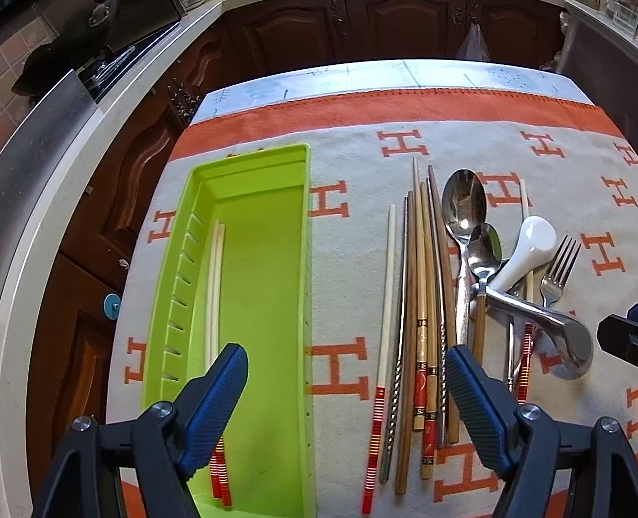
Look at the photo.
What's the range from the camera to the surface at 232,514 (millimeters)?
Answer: About 153 millimetres
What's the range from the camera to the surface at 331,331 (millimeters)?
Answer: About 215 millimetres
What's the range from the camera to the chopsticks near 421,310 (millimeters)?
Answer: About 203 millimetres
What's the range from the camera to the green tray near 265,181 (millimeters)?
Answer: About 282 millimetres
